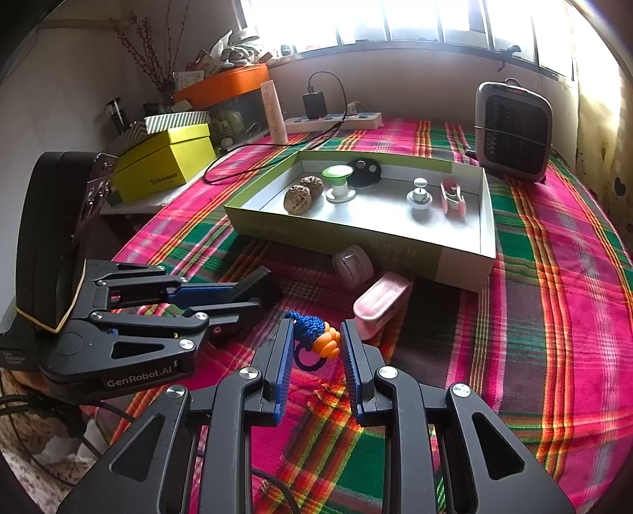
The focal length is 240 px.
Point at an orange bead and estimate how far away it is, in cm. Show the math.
Position in the image: (324, 338)
Edges: (313, 351), (330, 333)
Apparent size = √((330 − 313)² + (351 − 333)²) = 25 px
True size ≈ 1.2 cm
Distance from the camera = focal length × true size ÷ apparent size = 240 × 1.2 ÷ 25 = 11.5 cm
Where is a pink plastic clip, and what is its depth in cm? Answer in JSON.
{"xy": [453, 200], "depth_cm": 20.7}
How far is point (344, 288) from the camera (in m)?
0.177
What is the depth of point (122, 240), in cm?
83.5
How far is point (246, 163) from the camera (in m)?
0.421
